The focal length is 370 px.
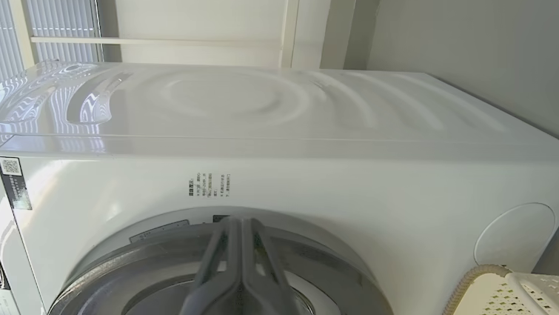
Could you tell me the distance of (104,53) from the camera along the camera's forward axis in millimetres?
1098

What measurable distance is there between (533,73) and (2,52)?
139.9 cm

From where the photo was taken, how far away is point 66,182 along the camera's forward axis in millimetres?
358

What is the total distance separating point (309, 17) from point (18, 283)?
3.556 feet

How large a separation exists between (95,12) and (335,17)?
0.743 metres

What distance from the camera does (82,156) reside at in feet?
1.152

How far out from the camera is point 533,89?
58.0 cm

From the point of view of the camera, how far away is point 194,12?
1105 mm

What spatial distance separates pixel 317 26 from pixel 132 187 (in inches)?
39.52

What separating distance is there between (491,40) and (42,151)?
0.719 m

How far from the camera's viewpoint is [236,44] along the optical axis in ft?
3.834

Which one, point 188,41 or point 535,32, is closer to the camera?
point 535,32

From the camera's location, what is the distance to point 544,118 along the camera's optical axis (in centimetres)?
55.6

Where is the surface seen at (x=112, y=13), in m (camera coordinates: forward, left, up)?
(1.062, 0.509, 0.443)

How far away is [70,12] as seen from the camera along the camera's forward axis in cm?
102.7

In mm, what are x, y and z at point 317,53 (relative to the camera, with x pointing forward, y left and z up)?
(1254, -124, 347)

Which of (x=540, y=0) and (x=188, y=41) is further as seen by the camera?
(x=188, y=41)

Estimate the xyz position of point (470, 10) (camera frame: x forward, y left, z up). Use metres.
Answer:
(0.731, -0.356, 0.276)

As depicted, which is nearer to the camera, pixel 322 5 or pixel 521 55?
pixel 521 55

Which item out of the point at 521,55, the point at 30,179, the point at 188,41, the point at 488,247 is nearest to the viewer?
the point at 30,179

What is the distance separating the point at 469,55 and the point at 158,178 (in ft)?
2.075

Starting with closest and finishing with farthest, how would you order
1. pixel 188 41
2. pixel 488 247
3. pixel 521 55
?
1. pixel 488 247
2. pixel 521 55
3. pixel 188 41

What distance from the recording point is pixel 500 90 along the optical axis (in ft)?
2.116
